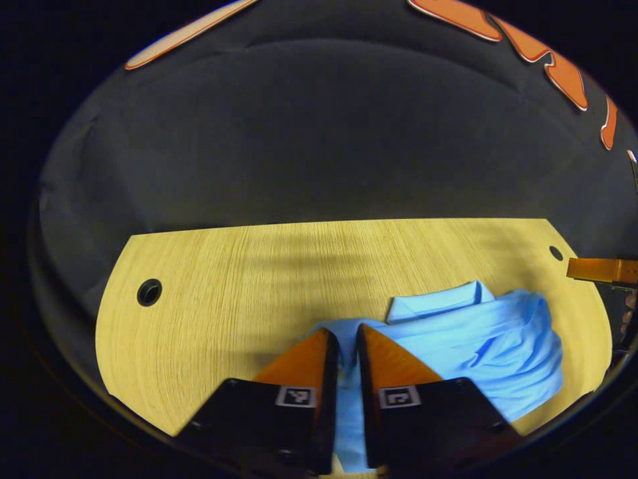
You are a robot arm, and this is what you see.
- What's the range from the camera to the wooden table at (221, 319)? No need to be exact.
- Approximately 239 mm
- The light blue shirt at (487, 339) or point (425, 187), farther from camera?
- Point (425, 187)
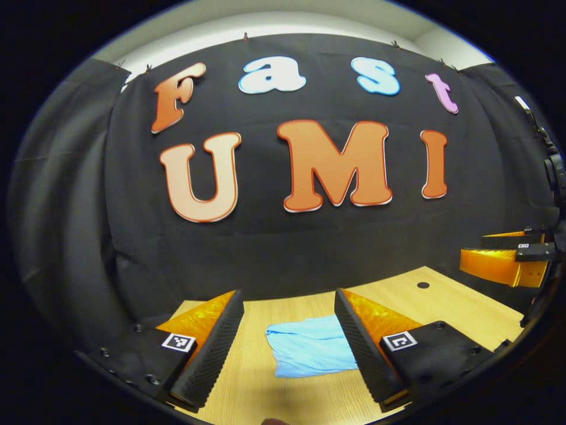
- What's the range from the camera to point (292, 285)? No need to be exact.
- Approximately 667 mm
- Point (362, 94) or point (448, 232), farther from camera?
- Point (448, 232)
